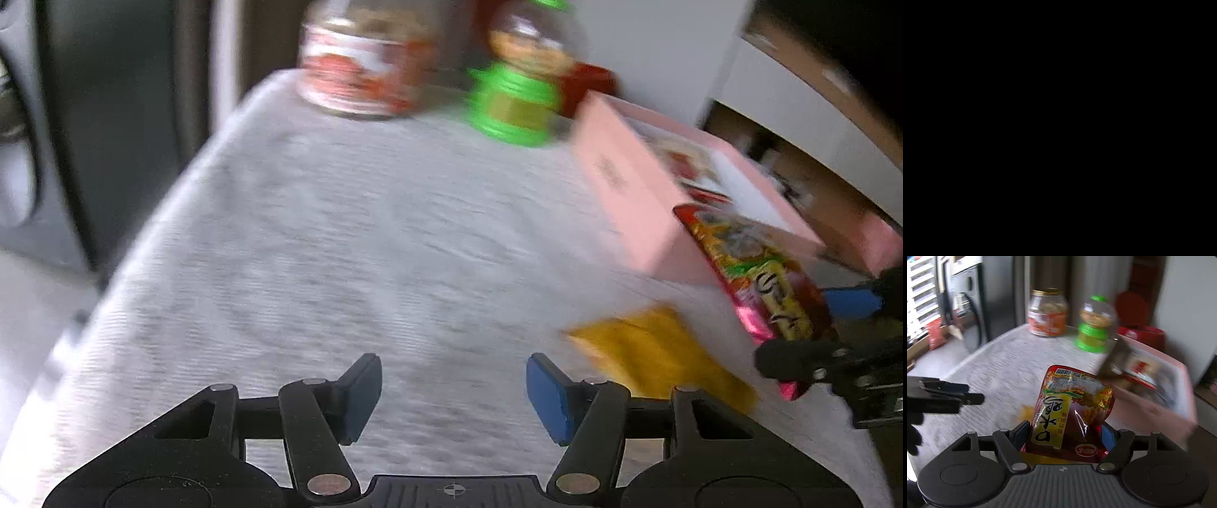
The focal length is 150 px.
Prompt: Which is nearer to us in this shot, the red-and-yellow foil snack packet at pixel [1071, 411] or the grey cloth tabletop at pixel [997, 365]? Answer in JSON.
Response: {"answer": "red-and-yellow foil snack packet"}

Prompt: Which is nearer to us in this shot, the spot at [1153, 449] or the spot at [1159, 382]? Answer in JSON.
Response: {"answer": "spot at [1153, 449]"}

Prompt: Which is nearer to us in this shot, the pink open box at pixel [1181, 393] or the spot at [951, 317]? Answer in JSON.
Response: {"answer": "pink open box at pixel [1181, 393]"}

